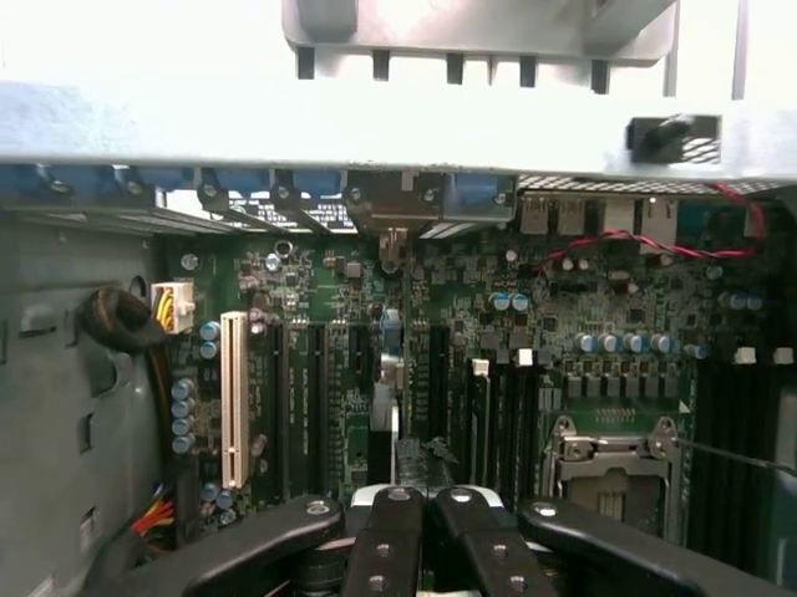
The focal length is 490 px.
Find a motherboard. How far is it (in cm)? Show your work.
Pixel: (516, 360)
Edges: (172, 360), (699, 370)
Size in pixels = √((699 - 172)² + (370 - 360)²) = 527 px
Physical size ≈ 27.5 cm
Depth = focal length × physical size / size in pixels = 490 × 27.5 / 527 = 25.6 cm
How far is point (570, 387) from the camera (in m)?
0.254
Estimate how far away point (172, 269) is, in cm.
24.3
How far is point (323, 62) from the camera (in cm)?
25.9
